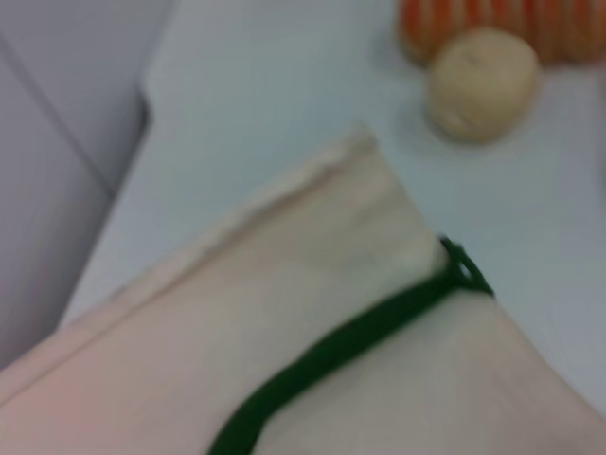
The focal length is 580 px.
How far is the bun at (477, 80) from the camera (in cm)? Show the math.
Physical size ≈ 6.0 cm
Edges: (443, 46), (519, 122)
Size in pixels = sqrt((519 - 443)^2 + (122 - 46)^2) = 107 px
Distance from the camera = focal length * physical size / size in pixels = 580 * 6.0 / 107 = 32.5 cm
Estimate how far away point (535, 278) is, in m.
0.286
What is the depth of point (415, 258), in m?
0.288
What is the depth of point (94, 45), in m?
0.386
